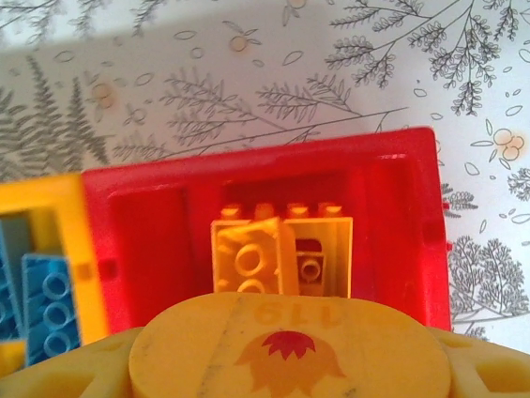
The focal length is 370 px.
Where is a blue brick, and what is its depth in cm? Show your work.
Location: (4, 239)
Endpoints: (3, 219), (3, 340)
Size in the image = 340 - 219 = 121 px
True size ≈ 6.3 cm
Distance = focal length · true size / size in the image = 370 · 6.3 / 121 = 19.3 cm
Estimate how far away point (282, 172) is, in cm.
12.2
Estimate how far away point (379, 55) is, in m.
0.190
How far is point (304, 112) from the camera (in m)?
0.195
